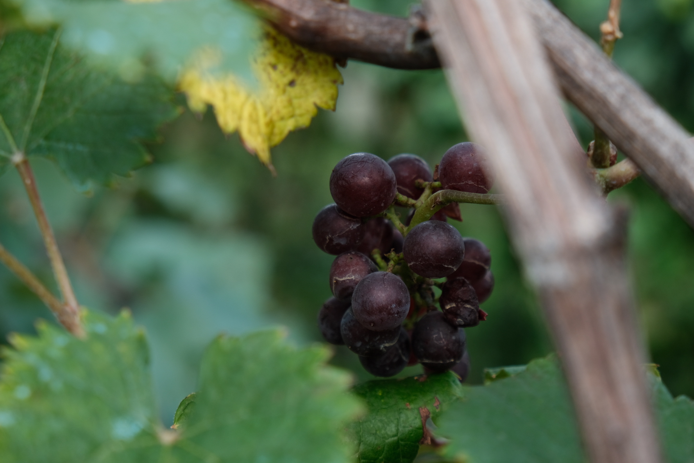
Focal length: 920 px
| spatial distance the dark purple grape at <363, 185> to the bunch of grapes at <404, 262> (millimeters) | 26 |
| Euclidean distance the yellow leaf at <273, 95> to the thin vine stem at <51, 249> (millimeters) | 68 |
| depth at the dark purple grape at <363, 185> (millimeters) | 228 |
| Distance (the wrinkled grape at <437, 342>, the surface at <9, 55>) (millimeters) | 128 |
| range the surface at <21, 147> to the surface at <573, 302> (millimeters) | 150 |
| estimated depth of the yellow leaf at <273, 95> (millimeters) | 241 |
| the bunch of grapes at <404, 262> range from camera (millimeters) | 241 |
